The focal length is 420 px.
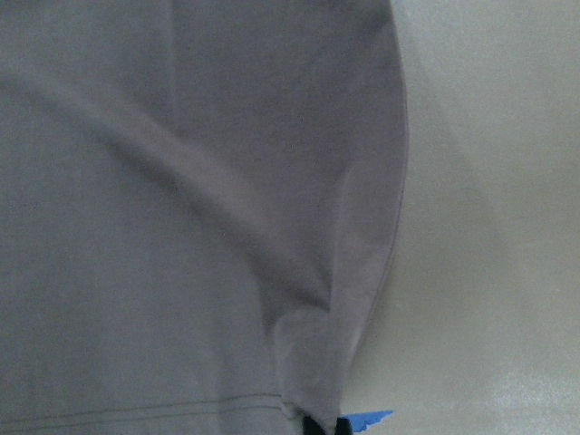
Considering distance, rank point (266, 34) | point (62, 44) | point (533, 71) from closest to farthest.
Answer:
point (533, 71)
point (266, 34)
point (62, 44)

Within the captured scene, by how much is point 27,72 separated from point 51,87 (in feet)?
0.062

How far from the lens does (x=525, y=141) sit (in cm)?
20.4

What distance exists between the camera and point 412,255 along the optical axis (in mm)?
215

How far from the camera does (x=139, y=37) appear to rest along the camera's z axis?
0.235m

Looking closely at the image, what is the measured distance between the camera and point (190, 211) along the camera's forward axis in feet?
0.769

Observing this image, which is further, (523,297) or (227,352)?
(227,352)

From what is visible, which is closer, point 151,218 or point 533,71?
point 533,71

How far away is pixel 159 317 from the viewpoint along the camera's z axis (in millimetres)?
241

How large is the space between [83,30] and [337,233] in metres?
0.186

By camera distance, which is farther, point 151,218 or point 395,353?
point 151,218

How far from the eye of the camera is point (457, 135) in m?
0.210

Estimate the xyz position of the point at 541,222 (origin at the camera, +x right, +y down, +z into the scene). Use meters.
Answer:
(0.122, 0.003, 0.204)

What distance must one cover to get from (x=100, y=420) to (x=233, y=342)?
94 millimetres

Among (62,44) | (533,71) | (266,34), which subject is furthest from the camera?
(62,44)

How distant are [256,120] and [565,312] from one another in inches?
7.23

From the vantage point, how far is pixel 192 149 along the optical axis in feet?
0.765

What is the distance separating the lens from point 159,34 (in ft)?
0.762

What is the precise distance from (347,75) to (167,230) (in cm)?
13.1

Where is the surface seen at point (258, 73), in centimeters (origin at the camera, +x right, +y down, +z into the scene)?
(-1.8, -7.7, 22.6)

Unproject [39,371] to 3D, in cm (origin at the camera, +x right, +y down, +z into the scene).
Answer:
(-15.2, 9.3, 25.2)

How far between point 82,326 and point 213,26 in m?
0.188

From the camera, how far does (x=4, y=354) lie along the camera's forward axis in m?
0.254
